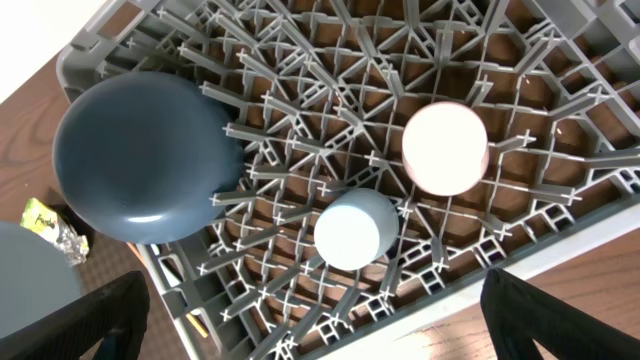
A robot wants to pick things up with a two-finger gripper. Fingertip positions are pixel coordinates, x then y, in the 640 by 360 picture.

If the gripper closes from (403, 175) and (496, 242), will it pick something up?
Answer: No

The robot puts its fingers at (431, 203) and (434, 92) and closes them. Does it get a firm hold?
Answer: Yes

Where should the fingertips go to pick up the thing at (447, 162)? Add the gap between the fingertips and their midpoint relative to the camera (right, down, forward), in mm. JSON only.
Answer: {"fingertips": [[398, 119], [487, 186]], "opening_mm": 87, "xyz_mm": [100, -21, 261]}

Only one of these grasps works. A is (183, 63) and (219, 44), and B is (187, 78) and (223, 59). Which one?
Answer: A

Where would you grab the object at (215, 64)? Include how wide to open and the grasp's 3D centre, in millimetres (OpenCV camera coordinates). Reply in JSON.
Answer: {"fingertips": [[196, 73], [211, 47]], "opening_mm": 36, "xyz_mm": [-136, -142, 390]}

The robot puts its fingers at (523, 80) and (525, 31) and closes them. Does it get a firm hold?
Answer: Yes

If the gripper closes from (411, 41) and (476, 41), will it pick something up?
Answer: Yes

